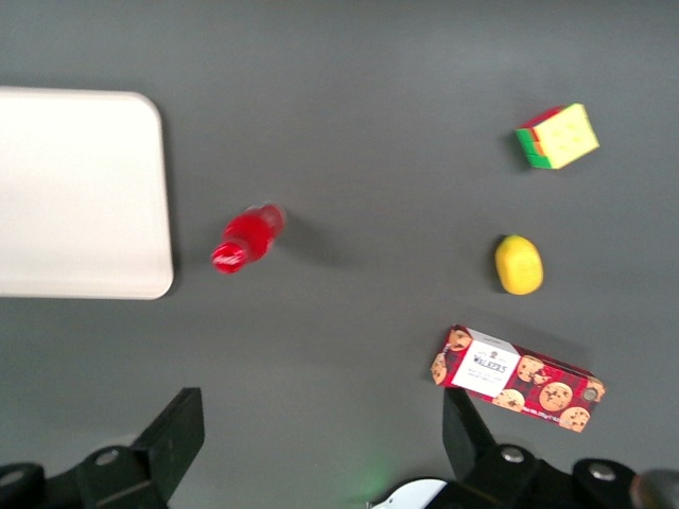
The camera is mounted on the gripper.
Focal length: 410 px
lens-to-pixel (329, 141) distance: 53.1 centimetres.
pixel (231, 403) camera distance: 62.9 centimetres.
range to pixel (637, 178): 55.4 centimetres.
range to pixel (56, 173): 52.7 centimetres.
